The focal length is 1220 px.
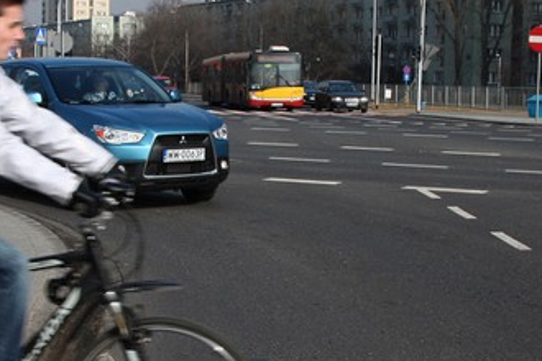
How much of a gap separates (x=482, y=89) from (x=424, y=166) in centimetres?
5911

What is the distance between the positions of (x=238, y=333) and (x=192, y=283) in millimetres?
1919

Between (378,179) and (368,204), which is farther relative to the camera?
(378,179)

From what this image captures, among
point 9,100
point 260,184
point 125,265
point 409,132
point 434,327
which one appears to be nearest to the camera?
point 9,100

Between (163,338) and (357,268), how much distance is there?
20.3ft

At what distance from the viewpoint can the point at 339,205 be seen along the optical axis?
1528cm

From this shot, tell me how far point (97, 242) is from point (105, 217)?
0.16 meters

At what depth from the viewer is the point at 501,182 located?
18908mm

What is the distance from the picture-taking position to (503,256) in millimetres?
11304

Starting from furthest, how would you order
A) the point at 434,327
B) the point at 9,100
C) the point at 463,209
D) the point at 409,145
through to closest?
the point at 409,145 → the point at 463,209 → the point at 434,327 → the point at 9,100

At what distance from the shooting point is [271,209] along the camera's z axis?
14891 mm

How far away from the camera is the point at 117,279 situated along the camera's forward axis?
14.9 feet

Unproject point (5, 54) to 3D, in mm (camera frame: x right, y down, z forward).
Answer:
(-999, -473, 4584)

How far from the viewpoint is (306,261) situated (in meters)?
10.8

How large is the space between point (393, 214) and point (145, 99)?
11.6 feet

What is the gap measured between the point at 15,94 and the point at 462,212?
1095 centimetres

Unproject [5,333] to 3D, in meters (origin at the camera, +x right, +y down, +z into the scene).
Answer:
(-0.96, 0.55, 4.35)

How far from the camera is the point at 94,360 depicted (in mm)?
4401

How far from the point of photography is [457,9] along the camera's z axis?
81.0m

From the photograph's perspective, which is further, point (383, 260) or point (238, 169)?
point (238, 169)

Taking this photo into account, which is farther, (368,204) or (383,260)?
(368,204)

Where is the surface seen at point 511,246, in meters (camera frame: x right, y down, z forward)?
(2.34, 0.65, 11.96)

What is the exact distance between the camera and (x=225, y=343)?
4.34 m
